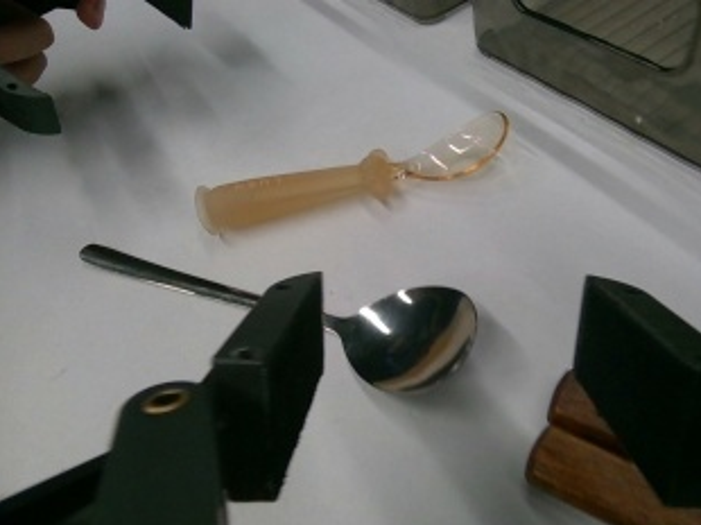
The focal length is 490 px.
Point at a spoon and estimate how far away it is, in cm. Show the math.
Location: (240, 204)
Endpoints: (200, 218), (503, 141)
Size in pixels = √((503 − 200)² + (218 − 141)²) = 313 px
Real size ≈ 12.7 cm
Depth = focal length × real size / size in pixels = 490 × 12.7 / 313 = 19.9 cm
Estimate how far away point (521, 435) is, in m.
0.14
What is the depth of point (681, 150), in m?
0.17
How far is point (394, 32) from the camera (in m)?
0.28
